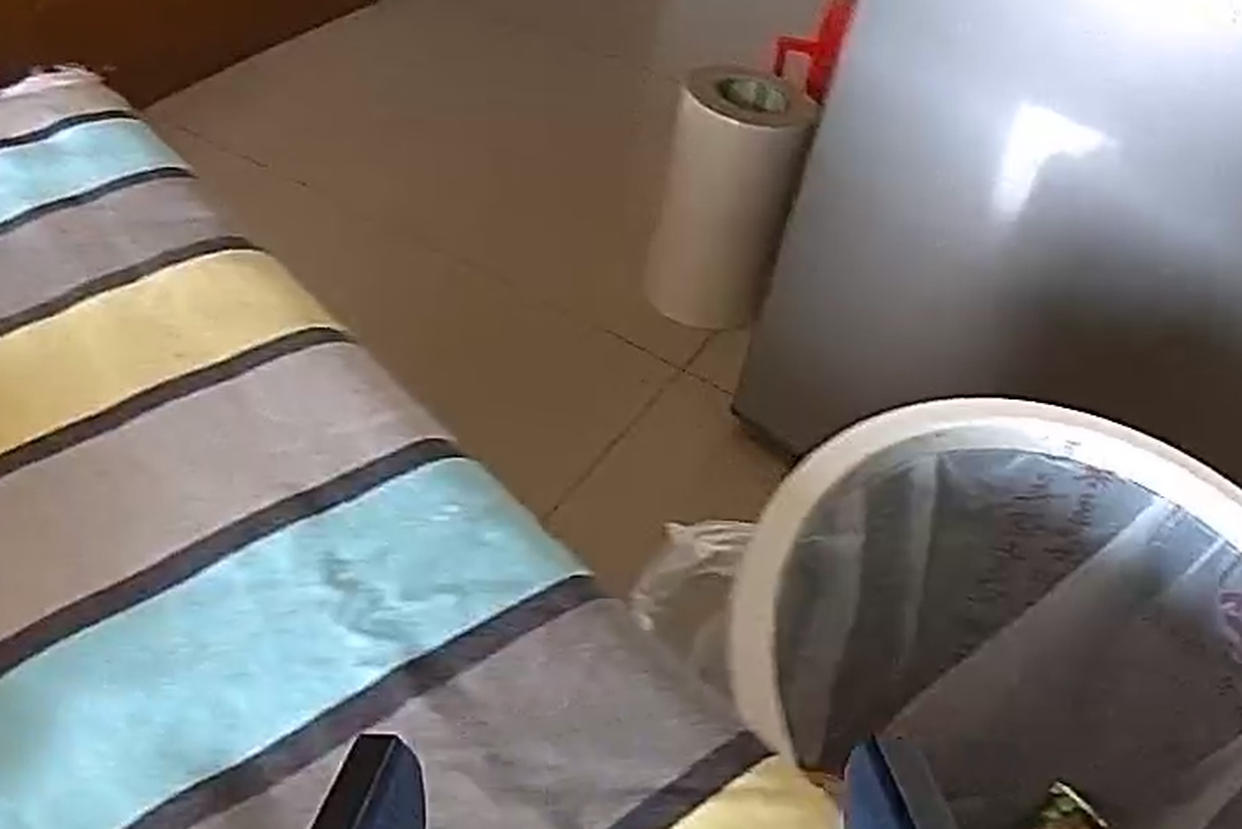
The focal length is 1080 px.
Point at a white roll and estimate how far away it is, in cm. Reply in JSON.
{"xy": [737, 124], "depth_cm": 94.7}
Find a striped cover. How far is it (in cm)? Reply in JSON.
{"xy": [73, 562], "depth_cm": 21.2}
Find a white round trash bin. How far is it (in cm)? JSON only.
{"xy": [1030, 594], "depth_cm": 41.2}
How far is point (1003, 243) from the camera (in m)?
0.74
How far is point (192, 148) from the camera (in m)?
1.21
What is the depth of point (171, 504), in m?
0.23
